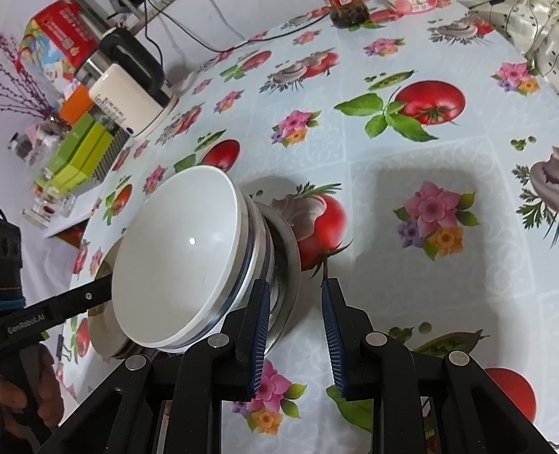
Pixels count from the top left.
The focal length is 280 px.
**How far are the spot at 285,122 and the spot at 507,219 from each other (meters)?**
0.241

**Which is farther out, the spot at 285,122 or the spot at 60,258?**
spot at 60,258

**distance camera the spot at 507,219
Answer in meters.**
0.131

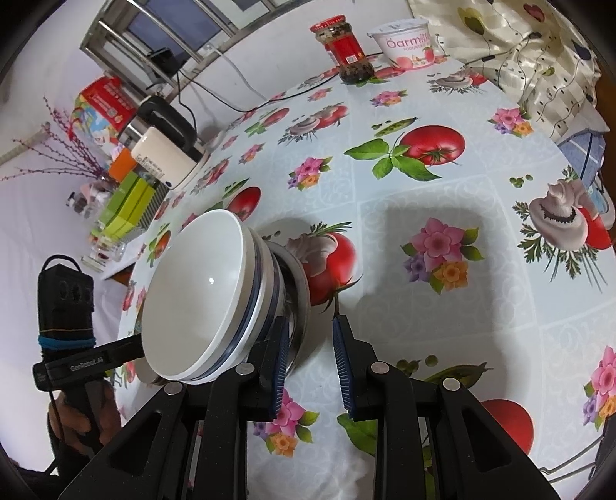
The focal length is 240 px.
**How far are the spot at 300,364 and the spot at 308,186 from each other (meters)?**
0.182

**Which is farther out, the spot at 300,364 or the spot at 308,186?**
spot at 308,186

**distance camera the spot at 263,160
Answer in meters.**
0.338

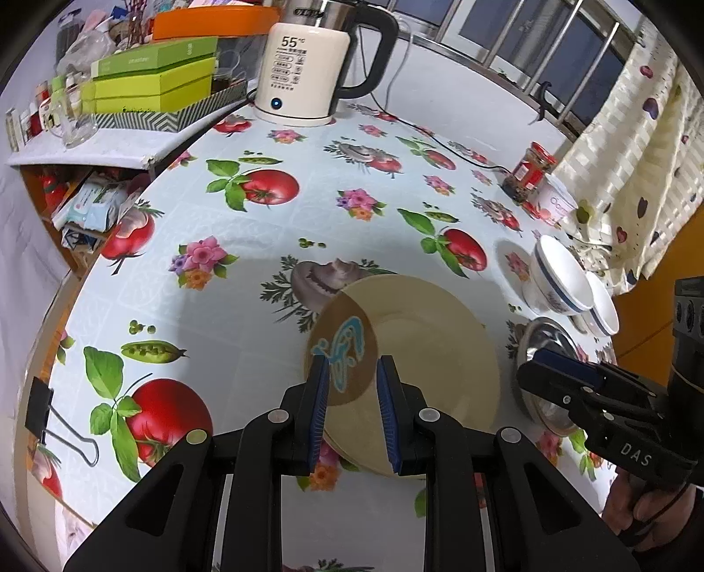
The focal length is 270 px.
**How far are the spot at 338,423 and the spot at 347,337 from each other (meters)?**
0.058

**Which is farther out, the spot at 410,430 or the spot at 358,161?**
spot at 358,161

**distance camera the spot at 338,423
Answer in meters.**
0.144

